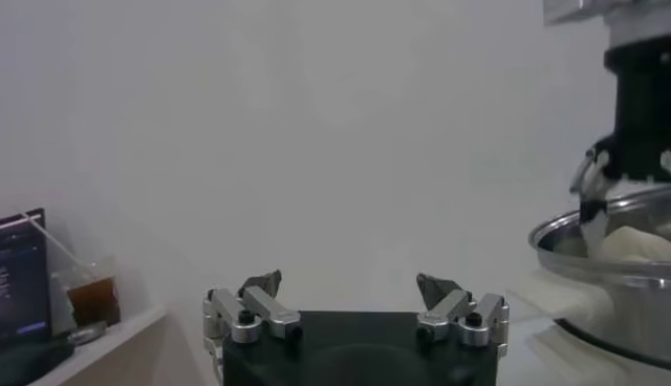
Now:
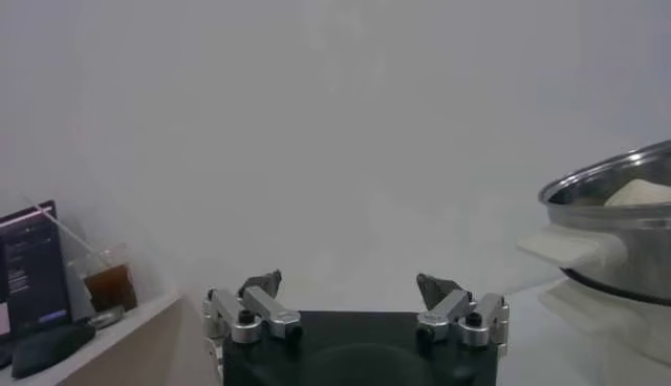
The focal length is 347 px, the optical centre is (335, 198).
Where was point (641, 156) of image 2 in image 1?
[627, 203]
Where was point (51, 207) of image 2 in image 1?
[40, 215]
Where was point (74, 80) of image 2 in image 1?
[75, 89]
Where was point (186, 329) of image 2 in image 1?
[169, 347]
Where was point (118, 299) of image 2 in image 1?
[101, 314]
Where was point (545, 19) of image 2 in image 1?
[542, 59]
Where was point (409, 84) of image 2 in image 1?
[407, 114]
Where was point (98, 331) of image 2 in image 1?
[77, 348]
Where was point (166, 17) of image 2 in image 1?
[171, 34]
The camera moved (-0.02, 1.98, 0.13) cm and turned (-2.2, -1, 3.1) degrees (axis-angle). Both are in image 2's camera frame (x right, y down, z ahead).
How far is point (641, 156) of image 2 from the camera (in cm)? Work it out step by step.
Same point in image 1: (627, 203)
Lens distortion: small
Without the rotation = (627, 203) rotated by (2.2, 1, -3.1) degrees = (637, 173)
Disparity in y = 173 - 156 = 17 px
Pixels from centre = 173 - 198 = -25 px
Depth = (focal length · move down - pixels from centre · move ahead) / disparity = (347 · 1.98 - (-25) · 0.13) / 17 = (687.06 - (-3.25)) / 17 = 690.31 / 17 = 40.6 cm
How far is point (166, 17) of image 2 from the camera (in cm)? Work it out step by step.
Same point in image 1: (171, 34)
Lens distortion: small
Without the rotation = (171, 34) rotated by (2.2, 1, -3.1) degrees = (166, 28)
Disparity in y = 28 - 17 = 11 px
Pixels from centre = 28 - 198 = -170 px
Depth = (focal length · move down - pixels from centre · move ahead) / disparity = (347 · 1.98 - (-170) · 0.13) / 11 = (687.06 - (-22.1)) / 11 = 709.16 / 11 = 64.5 cm
